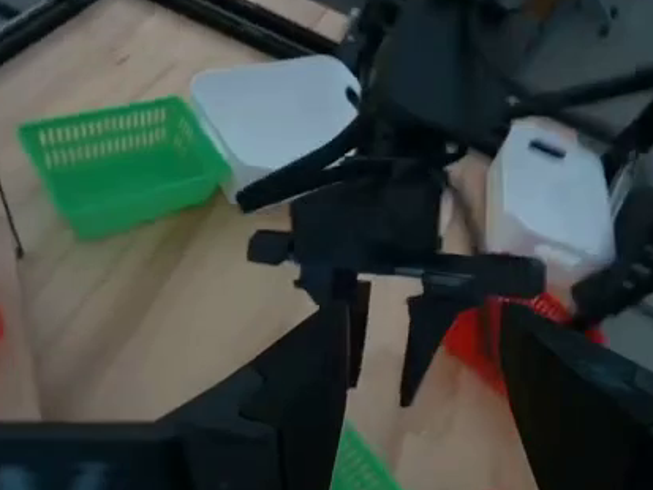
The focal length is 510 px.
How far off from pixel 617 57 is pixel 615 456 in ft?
11.561

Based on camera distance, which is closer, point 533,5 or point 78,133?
point 78,133

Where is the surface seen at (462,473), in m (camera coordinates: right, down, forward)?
(0.124, 0.209, 0.456)

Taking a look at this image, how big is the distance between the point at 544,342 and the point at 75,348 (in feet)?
1.406

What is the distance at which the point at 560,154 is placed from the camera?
67.3 centimetres

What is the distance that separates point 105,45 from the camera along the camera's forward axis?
647 mm

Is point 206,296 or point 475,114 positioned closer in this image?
point 475,114

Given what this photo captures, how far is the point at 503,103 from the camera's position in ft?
0.754

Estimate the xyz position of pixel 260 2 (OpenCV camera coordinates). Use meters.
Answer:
(-0.099, -0.369, 0.788)

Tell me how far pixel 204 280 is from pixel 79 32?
0.372 m

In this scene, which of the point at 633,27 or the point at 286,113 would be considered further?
the point at 633,27

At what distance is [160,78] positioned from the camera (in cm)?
64.0

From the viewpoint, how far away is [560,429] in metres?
0.076

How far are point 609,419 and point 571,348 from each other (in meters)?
0.017

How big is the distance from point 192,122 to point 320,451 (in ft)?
1.657

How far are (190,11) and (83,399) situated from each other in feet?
1.758

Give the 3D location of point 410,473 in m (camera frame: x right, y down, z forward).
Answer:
(0.074, 0.201, 0.444)

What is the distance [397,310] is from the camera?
1.774 ft

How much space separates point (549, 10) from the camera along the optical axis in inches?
87.70

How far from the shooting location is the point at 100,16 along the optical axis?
67.5 cm

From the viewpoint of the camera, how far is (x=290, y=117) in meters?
0.540

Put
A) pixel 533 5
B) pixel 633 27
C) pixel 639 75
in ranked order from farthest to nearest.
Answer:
pixel 633 27, pixel 533 5, pixel 639 75

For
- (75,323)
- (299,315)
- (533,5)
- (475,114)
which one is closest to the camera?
(475,114)
